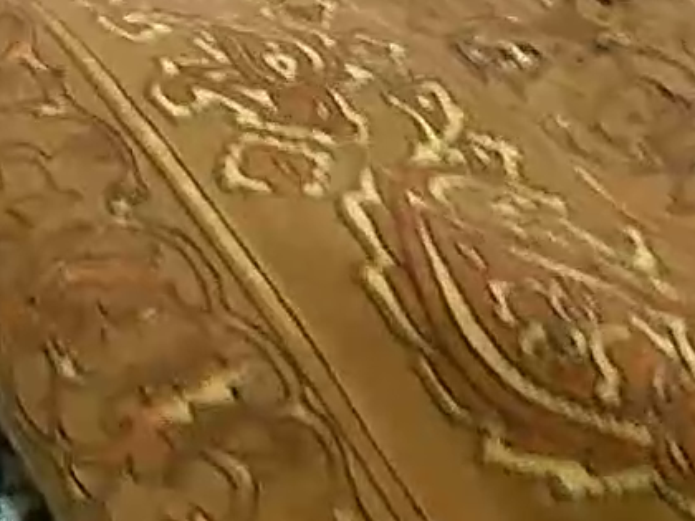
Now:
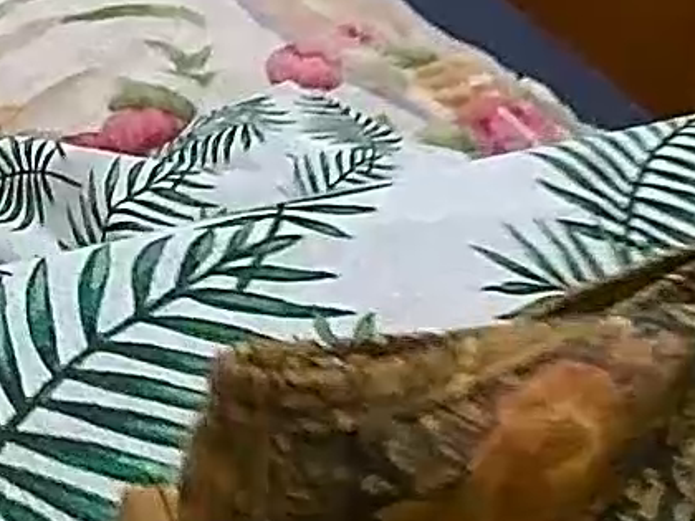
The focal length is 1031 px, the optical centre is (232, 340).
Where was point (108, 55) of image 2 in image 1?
out of view
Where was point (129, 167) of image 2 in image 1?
out of view
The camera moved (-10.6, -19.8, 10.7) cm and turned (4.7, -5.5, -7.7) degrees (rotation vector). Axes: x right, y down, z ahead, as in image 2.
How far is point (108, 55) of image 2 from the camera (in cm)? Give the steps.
Match in image 1: out of view, so can't triangulate
Estimated depth ≈ 78.1 cm
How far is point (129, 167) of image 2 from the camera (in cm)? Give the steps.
Match in image 1: out of view, so can't triangulate
Estimated depth ≈ 63.9 cm
